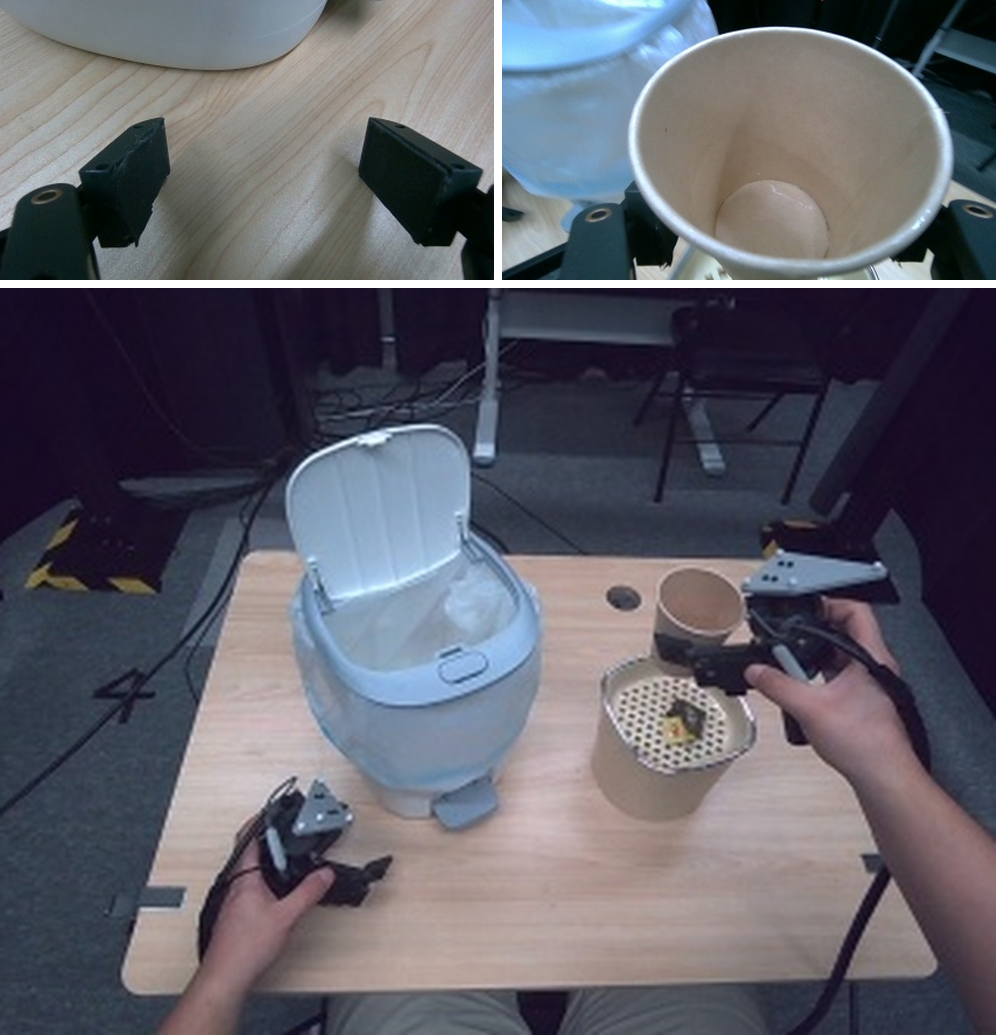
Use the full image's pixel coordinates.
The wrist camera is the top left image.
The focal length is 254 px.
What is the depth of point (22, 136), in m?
0.107
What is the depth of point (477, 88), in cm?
12.1
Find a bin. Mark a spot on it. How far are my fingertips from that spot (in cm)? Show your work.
Where the fingertips would meet: at (269, 144), depth: about 11.2 cm
Bin: at (176, 35), depth: about 10.3 cm
Forward = object depth - fingertip depth = 10.3 - 11.2 = -0.9 cm
Right of the fingertips: about -3.9 cm
Down from the fingertips: about -4.5 cm
Distance = sqrt(forward^2 + right^2 + down^2) = sqrt((-0.9)^2 + (-3.9)^2 + (-4.5)^2) = 6.0 cm
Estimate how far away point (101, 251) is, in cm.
8.9
